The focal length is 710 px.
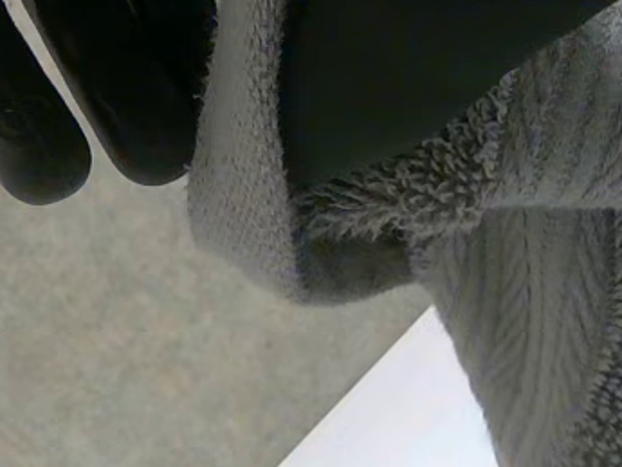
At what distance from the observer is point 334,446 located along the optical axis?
72.4 centimetres

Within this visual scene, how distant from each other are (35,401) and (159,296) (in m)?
0.164

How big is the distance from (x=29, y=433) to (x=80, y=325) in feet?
0.394

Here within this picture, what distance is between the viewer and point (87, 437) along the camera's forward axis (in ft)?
2.364

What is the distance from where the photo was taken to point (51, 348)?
2.321ft

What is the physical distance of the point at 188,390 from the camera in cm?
74.8

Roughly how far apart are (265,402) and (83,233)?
0.871ft

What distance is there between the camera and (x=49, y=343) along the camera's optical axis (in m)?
0.707

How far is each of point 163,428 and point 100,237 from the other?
211 mm

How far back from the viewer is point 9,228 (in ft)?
2.270

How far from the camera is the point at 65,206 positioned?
0.707 meters

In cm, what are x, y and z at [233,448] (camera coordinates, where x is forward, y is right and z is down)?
(76.3, -8.4, 22.8)

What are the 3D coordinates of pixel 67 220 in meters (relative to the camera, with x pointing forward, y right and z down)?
(0.707, -0.251, -0.013)

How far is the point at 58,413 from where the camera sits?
28.02 inches

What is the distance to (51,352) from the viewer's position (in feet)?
2.321

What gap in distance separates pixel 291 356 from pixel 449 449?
0.230 m

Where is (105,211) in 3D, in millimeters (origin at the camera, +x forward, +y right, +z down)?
(718, -214, -22)
